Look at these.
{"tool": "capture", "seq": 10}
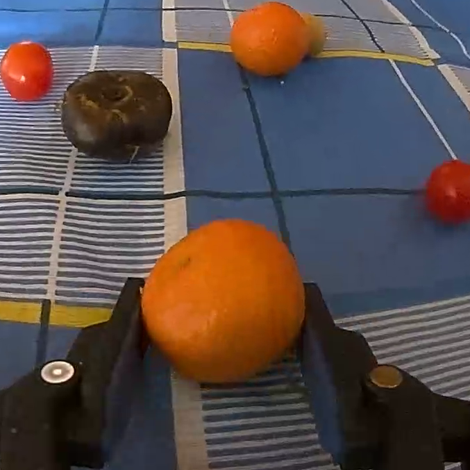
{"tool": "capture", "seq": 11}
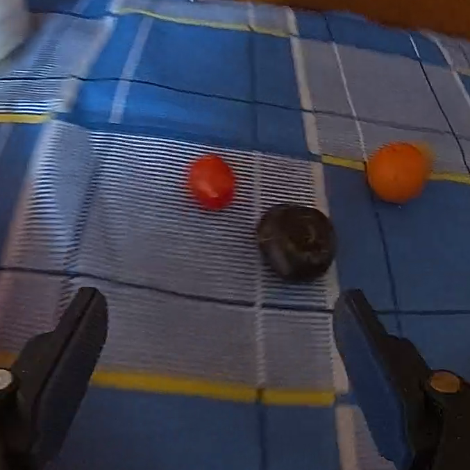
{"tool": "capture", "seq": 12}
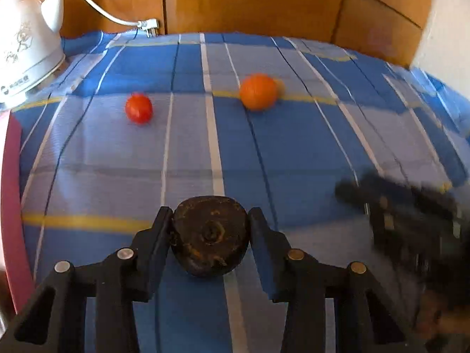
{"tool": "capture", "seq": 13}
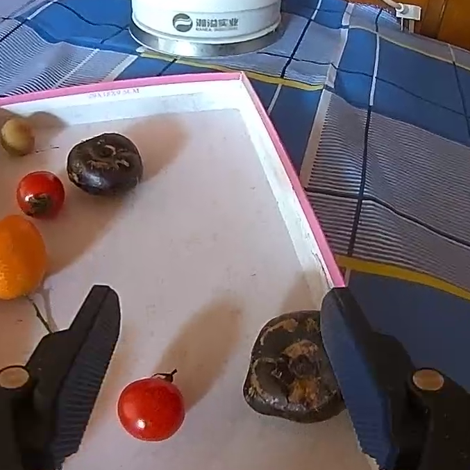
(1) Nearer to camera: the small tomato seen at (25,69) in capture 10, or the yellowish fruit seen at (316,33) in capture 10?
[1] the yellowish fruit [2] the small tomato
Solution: [2] the small tomato
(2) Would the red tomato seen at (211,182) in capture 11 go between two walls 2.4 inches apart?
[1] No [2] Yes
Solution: [2] Yes
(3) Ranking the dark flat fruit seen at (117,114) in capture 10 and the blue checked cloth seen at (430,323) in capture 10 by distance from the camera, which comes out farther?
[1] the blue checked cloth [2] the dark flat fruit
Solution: [2] the dark flat fruit
